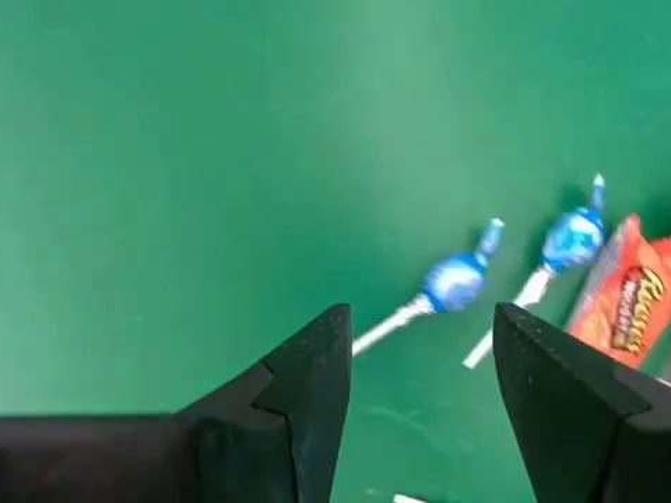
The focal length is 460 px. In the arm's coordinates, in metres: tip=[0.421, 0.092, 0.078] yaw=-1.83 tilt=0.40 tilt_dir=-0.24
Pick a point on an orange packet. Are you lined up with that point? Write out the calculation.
Orange packet: pixel (635, 294)
Spot straight below the gripper: (409, 304)
Error right in the image ≈ 0.086 m
Error up in the image ≈ 0.005 m
Image right, in the arm's axes = (cos(yaw), sin(yaw)) = (cos(-1.83), sin(-1.83)) = (-0.256, -0.967)
Image up, in the arm's axes = (-sin(yaw), cos(yaw)) = (0.967, -0.256)
Move = error right × image right + error up × image up = 0.086 × (-0.256, -0.967) + 0.005 × (0.967, -0.256) = (-0.017, -0.084) m
New position = tip + move = (0.421, 0.092) + (-0.017, -0.084) = (0.404, 0.008) m
Length of the move = √((-0.017)² + (-0.084)²) = 0.086 m
Lined up (within 0.02 m)? 0.086 ≥ 0.02, so no
